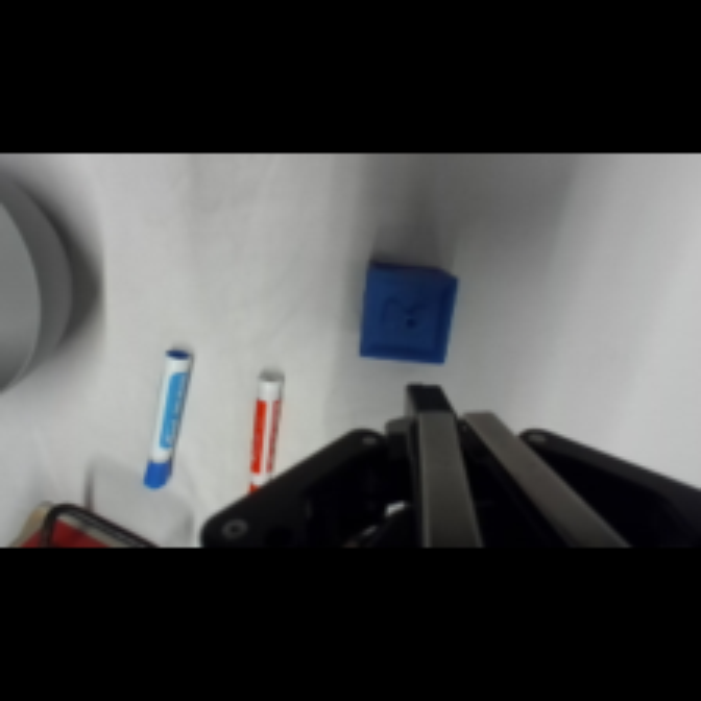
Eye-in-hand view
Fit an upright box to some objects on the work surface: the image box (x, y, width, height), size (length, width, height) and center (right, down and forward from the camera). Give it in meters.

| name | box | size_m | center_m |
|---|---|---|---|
| blue and white marker | [144, 350, 50, 141] | [0.118, 0.019, 0.016] | [-0.142, 0.056, 0.300] |

